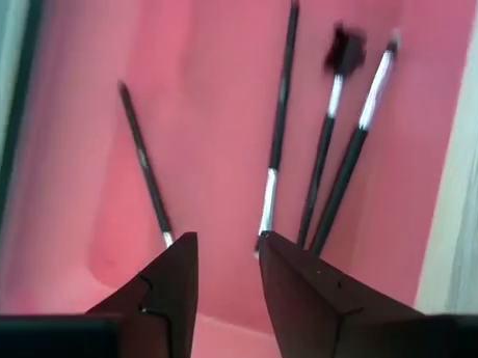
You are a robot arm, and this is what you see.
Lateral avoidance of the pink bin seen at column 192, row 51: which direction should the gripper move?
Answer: right
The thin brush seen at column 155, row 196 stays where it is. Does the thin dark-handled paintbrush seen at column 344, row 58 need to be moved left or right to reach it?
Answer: left
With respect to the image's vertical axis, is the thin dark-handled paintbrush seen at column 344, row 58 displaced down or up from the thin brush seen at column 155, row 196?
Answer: up
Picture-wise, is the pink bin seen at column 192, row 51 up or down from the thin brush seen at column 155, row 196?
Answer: up
